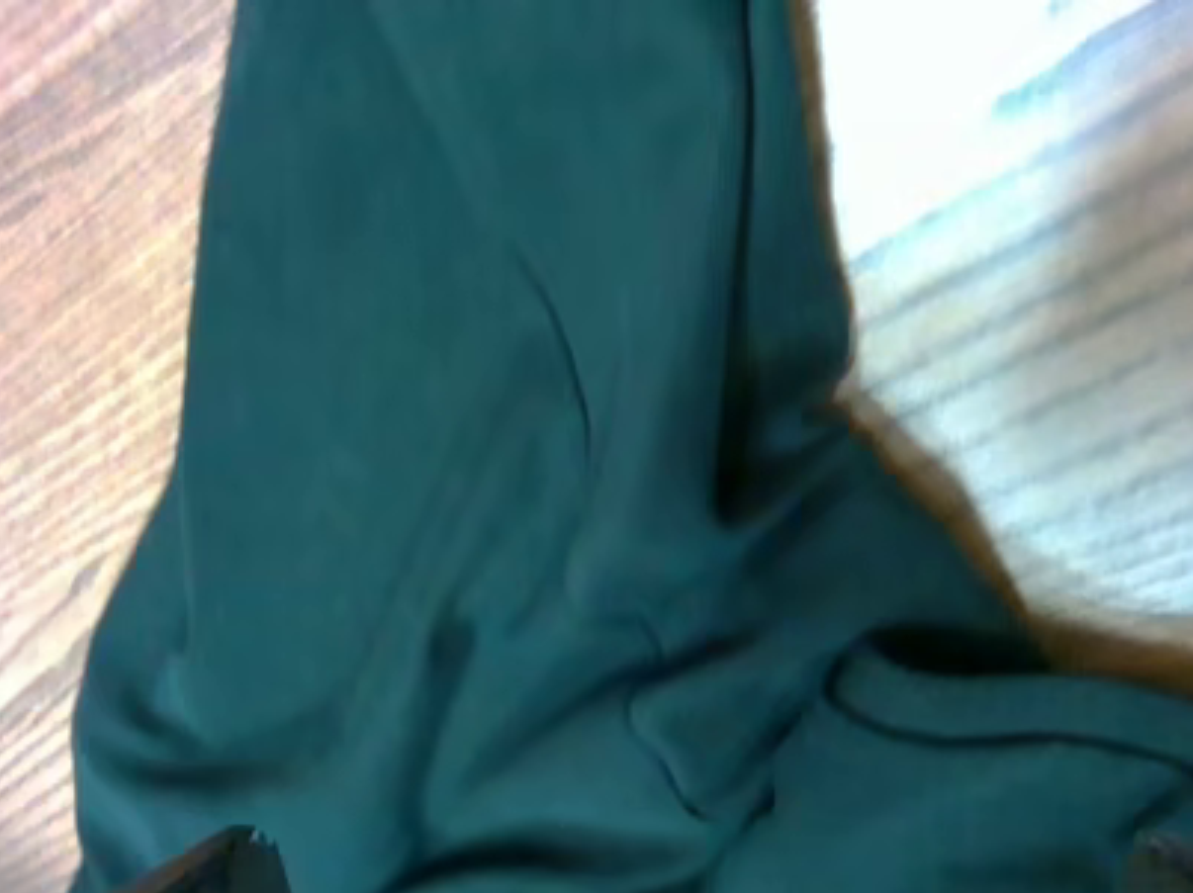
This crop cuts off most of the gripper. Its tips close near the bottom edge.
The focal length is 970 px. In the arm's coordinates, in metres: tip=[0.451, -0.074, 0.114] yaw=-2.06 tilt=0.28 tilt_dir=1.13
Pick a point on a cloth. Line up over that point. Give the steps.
Cloth: pixel (550, 639)
Where the gripper would land: (860, 463)
Gap right in the image ≈ -0.072 m
Gap up in the image ≈ -0.053 m
Image right, in the arm's axes = (cos(yaw), sin(yaw)) = (cos(-2.06), sin(-2.06)) = (-0.470, -0.883)
Image up, in the arm's axes = (-sin(yaw), cos(yaw)) = (0.883, -0.470)
Move = gap right · image right + gap up · image up = -0.072 · (-0.470, -0.883) + (-0.053) · (0.883, -0.470) = (-0.013, 0.088) m
Target = tip + move = (0.451, -0.074) + (-0.013, 0.088) = (0.438, 0.014) m
Distance to move = √((-0.013)² + 0.088²) = 0.089 m
Lined up before moving (within 0.02 m)? 0.089 ≥ 0.02, so no
